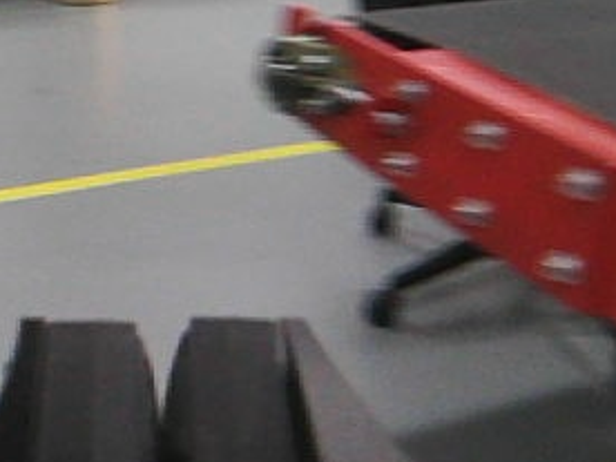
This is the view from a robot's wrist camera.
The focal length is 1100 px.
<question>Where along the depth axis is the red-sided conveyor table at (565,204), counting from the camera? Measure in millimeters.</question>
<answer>689 millimeters.</answer>
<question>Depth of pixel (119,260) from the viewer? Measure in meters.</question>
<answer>2.024 meters.</answer>
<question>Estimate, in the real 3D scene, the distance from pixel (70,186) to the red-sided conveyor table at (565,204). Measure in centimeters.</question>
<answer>170.9 centimeters.</answer>
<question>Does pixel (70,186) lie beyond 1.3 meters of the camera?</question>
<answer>Yes.</answer>
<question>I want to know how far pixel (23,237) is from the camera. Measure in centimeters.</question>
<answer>207.1 centimeters.</answer>
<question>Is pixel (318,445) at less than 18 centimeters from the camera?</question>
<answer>Yes.</answer>
